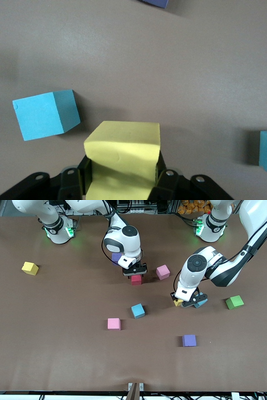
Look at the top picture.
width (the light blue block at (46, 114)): 5.9 cm
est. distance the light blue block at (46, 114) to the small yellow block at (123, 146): 14.6 cm
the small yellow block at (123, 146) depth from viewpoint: 12.7 cm
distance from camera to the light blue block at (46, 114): 22.0 cm
